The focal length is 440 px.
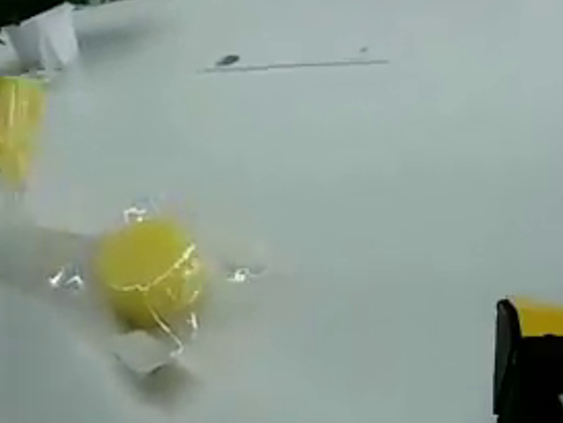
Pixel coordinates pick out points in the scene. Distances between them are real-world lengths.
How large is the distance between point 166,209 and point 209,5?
0.801 meters

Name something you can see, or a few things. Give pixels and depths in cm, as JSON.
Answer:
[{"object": "round yellow sample", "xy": [147, 267], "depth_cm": 29.3}]

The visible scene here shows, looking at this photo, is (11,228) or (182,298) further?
(11,228)

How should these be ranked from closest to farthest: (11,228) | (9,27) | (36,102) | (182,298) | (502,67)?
(182,298), (36,102), (11,228), (502,67), (9,27)

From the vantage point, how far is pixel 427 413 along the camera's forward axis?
0.726 feet

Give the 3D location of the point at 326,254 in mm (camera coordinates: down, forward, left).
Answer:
(34, 332, -35)

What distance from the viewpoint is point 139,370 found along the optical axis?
0.260 m

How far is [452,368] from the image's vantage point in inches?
9.44

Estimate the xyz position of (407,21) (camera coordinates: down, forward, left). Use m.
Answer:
(-0.323, 0.691, -0.229)

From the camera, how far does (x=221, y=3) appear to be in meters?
0.998

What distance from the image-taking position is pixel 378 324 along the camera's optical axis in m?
0.276

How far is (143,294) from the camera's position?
11.01 inches

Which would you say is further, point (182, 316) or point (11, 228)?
point (11, 228)

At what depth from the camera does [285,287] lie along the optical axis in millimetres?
314

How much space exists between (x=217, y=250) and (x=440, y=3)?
0.689m

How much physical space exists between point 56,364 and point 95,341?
0.036 metres

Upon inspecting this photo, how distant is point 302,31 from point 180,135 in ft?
1.145

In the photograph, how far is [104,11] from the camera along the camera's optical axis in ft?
4.118
